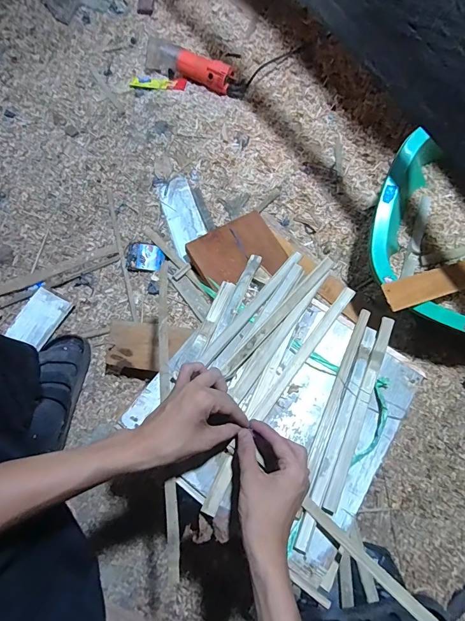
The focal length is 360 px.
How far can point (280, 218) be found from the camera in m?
0.946

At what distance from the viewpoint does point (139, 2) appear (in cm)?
122.8

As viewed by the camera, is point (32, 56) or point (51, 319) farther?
point (32, 56)

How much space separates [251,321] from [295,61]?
88.9cm

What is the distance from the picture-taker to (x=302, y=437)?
482 mm

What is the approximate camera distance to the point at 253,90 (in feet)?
3.504

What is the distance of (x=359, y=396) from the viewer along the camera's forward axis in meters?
0.500

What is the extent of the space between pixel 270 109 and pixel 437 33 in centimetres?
59.5

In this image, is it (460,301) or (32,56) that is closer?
(460,301)

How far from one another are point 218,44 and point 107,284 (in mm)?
838

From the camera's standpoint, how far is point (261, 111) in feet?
3.456

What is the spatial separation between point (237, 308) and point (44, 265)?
570 millimetres

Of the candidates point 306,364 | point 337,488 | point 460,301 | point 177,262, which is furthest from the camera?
point 177,262

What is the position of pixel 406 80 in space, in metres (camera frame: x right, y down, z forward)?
(0.281, -0.373, 0.580)

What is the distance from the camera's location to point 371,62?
62.7cm

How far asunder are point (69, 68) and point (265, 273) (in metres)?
1.022

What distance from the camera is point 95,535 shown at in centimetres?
67.6

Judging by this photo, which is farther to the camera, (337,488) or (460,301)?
(460,301)

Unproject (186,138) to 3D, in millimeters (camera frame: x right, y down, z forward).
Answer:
(-132, -491, 1022)

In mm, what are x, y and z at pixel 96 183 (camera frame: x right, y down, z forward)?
(-359, -335, 946)

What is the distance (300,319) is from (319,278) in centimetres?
7.4

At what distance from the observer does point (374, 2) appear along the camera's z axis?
57.3 cm

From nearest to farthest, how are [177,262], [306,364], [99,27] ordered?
[306,364] → [177,262] → [99,27]
